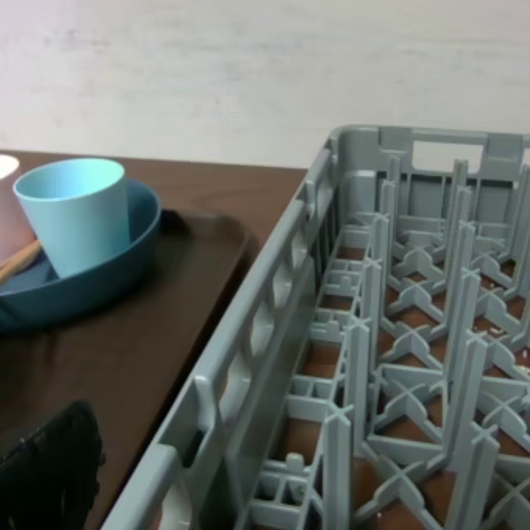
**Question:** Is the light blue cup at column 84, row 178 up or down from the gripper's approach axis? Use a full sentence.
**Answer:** For pointing at the light blue cup at column 84, row 178, the required vertical shift in the gripper's frame is down.

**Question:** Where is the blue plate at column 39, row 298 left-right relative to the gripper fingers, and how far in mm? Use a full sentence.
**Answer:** Measured sideways from the fingers, the position of the blue plate is 197 millimeters to the left.

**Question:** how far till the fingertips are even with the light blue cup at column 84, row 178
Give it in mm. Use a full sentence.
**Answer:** The approach depth from the fingertips to the light blue cup is about 317 millimeters.

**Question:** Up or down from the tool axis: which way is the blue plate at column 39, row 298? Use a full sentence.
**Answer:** In the gripper frame, pointing straight at the blue plate at column 39, row 298 requires the gripper to move down.

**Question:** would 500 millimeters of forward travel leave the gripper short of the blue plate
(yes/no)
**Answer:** No.

